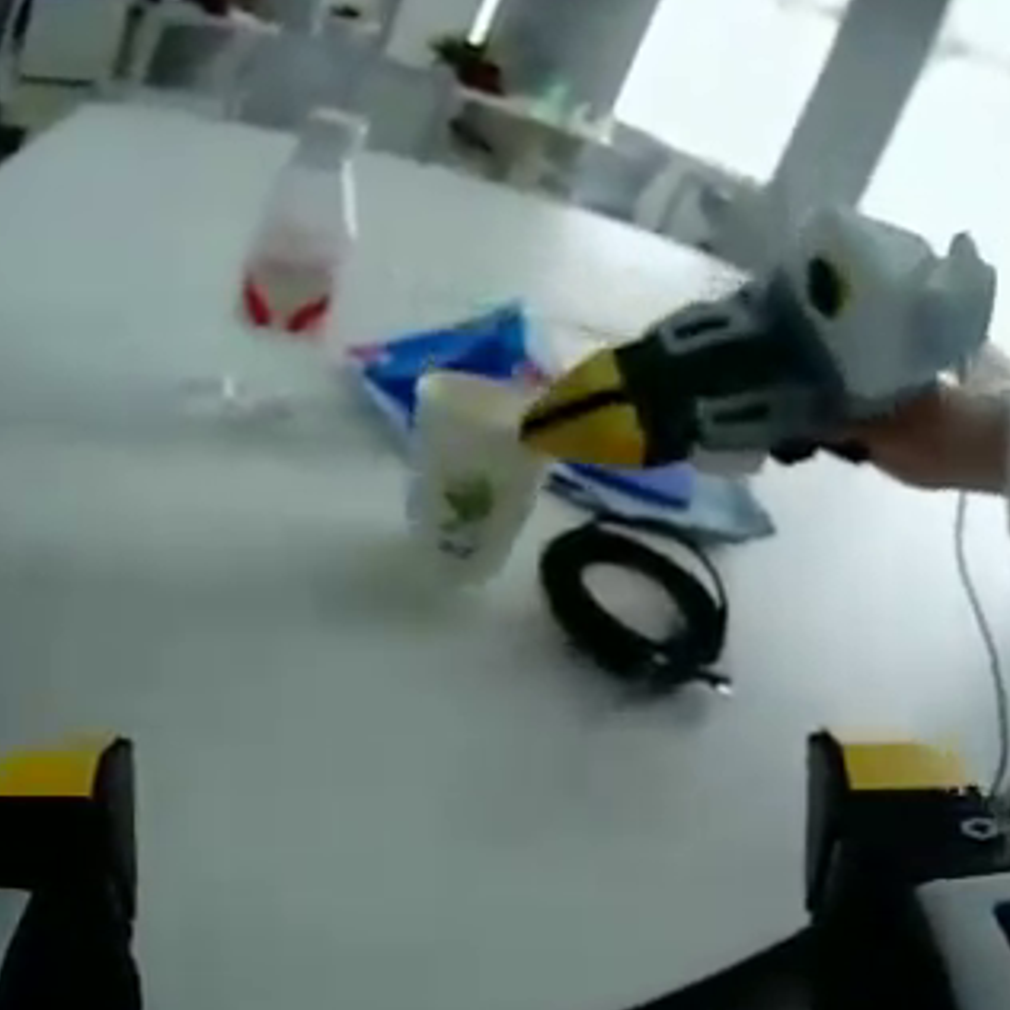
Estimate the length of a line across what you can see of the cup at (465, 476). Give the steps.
True span ≈ 5.7 cm
Edges: (415, 474), (546, 480)
Apparent span = √((546 - 415)² + (480 - 474)²) = 131 px
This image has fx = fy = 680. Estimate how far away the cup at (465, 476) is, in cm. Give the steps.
Depth = focal length × true span / apparent span = 680 × 5.7 / 131 = 29.6 cm
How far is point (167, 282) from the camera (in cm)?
48.6
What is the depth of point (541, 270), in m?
0.818
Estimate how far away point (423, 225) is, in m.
0.816
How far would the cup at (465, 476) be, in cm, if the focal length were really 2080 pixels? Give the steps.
Depth = focal length × true span / apparent span = 2080 × 5.7 / 131 = 90.5 cm
